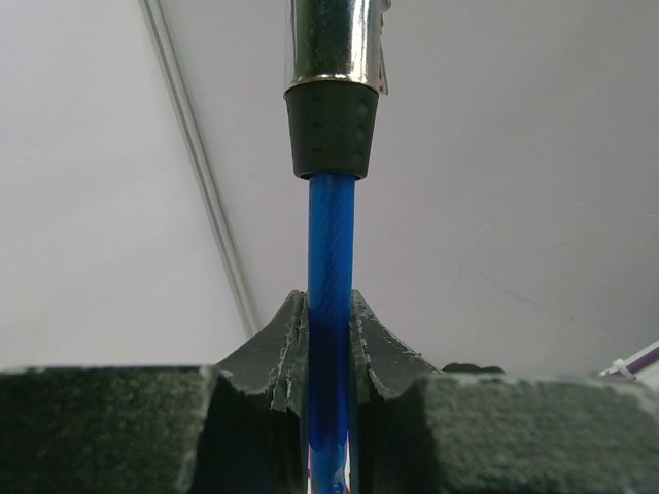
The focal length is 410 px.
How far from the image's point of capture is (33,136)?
547 mm

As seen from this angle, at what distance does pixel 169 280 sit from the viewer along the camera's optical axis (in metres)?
0.754

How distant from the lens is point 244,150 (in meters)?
0.777

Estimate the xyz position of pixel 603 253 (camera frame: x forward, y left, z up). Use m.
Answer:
(0.617, -0.423, -0.004)

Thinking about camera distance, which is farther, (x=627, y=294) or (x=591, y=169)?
(x=627, y=294)

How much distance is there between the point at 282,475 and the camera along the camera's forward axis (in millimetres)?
74

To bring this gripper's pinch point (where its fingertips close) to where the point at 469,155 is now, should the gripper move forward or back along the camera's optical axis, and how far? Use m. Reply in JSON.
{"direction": "forward", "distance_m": 0.482}

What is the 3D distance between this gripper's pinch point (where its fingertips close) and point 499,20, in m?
0.565

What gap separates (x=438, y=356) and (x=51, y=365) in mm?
656

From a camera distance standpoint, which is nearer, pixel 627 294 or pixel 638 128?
pixel 638 128

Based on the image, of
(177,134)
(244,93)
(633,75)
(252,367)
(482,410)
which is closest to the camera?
(482,410)

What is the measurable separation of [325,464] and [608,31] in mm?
626

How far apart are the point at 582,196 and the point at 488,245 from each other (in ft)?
0.508

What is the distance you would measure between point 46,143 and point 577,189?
769 millimetres

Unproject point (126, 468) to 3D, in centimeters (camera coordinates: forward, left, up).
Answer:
(3.0, 1.5, -1.6)

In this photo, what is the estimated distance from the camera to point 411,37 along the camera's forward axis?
1.947ft

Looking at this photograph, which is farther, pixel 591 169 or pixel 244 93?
pixel 244 93

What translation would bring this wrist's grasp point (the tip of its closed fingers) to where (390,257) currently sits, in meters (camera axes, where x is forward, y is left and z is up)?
(0.607, -0.113, 0.006)

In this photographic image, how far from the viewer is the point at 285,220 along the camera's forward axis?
81.0 cm

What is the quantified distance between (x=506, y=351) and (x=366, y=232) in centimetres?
34.3

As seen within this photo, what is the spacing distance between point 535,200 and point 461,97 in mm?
195

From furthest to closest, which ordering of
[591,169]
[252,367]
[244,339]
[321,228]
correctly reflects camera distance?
1. [244,339]
2. [591,169]
3. [321,228]
4. [252,367]

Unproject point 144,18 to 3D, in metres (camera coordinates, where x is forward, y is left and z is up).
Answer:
(0.724, 0.336, 0.423)

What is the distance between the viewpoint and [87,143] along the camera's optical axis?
617 mm

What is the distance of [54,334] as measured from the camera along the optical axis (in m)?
0.562

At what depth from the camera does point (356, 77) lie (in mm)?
98

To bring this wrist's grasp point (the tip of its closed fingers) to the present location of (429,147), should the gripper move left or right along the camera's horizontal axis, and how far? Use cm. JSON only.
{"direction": "right", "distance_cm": 16.1}
